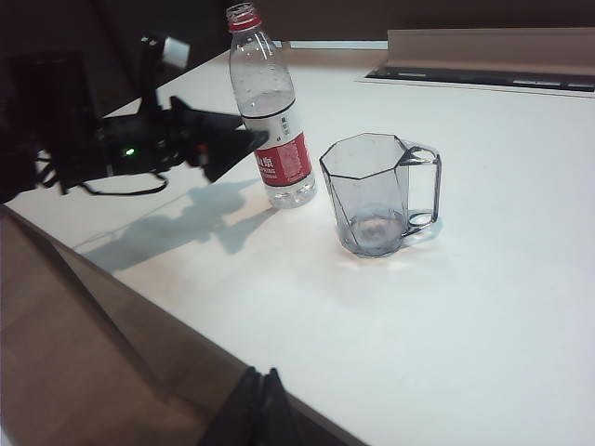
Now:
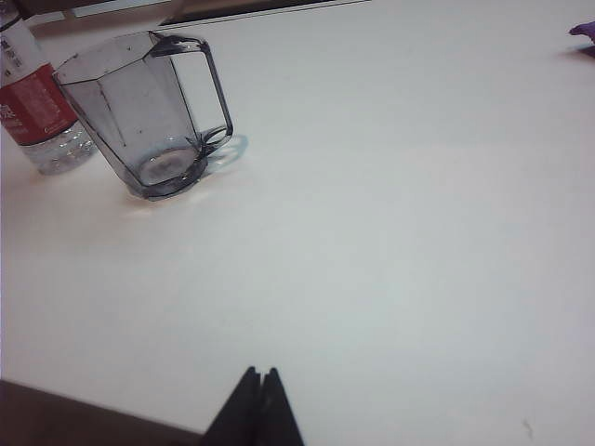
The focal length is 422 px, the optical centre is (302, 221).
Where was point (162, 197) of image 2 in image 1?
[367, 256]
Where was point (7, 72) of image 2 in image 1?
[279, 138]
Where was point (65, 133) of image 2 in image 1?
[300, 182]
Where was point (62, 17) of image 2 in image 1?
[279, 45]
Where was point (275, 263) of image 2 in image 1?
[461, 348]
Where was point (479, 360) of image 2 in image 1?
out of view
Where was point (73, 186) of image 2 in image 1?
[297, 224]
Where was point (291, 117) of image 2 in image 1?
[484, 210]
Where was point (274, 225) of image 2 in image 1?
[462, 313]
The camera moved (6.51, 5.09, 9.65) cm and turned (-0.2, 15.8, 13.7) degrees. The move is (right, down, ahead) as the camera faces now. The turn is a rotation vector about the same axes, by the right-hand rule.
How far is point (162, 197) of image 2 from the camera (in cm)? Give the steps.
In image 1: (367, 256)
Lens distortion: small
With the camera's turn undone = (367, 256) rotated by (0.2, -15.8, -13.7) degrees = (257, 252)
Parallax in x = 257 - 162 = 95 px
Pixels from centre = 257 - 302 = -45 px
Depth = (focal length * move right - pixels from centre * move ahead) / parallax = (422 * 6.51 - (-45) * 9.65) / 95 = (2747.22 - (-434.25)) / 95 = 3181.47 / 95 = 33.5 cm
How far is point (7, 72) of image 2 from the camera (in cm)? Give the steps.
In image 1: (279, 138)
Lens distortion: small
With the camera's turn undone = (279, 138) rotated by (0.2, -15.8, -13.7) degrees = (137, 154)
Parallax in x = 137 - 7 = 130 px
Pixels from centre = 137 - 302 = -165 px
Depth = (focal length * move right - pixels from centre * move ahead) / parallax = (422 * 6.51 - (-165) * 9.65) / 130 = (2747.22 - (-1592.25)) / 130 = 4339.47 / 130 = 33.4 cm
